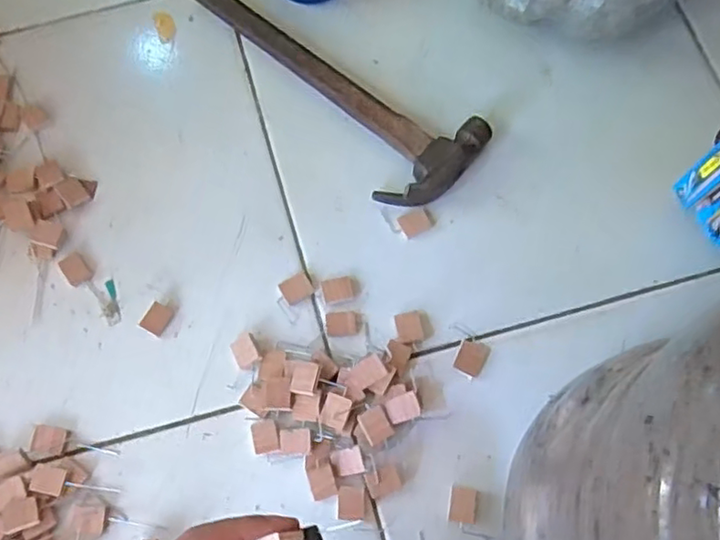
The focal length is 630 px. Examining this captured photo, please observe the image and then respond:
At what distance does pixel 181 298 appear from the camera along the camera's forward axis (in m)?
0.503

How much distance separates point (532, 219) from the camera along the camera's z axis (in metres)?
0.537

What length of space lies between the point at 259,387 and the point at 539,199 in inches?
11.00

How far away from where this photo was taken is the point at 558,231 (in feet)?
1.743

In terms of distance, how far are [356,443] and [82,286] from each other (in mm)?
255

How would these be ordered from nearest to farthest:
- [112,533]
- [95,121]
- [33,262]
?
[112,533] → [33,262] → [95,121]

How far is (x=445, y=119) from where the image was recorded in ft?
1.886

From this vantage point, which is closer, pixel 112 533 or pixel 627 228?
pixel 112 533

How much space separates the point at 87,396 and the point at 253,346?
0.136 metres

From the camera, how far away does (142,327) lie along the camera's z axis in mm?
492

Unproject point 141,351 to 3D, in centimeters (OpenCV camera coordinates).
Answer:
(-17.2, 6.5, 48.8)

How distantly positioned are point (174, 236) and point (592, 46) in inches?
15.97

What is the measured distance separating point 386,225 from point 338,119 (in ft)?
0.338

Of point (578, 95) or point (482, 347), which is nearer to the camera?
point (482, 347)

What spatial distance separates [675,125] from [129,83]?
484 millimetres

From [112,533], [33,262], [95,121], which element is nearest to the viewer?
[112,533]

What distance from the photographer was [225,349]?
0.486m

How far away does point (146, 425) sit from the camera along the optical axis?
469mm

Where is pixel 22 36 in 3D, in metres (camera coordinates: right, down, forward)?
(-0.313, -0.216, 0.592)

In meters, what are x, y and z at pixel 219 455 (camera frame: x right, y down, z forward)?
(-0.106, 0.139, 0.460)

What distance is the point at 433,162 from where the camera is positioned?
52.4 cm

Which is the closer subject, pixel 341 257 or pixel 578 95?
pixel 341 257

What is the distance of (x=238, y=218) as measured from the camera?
53.0 cm
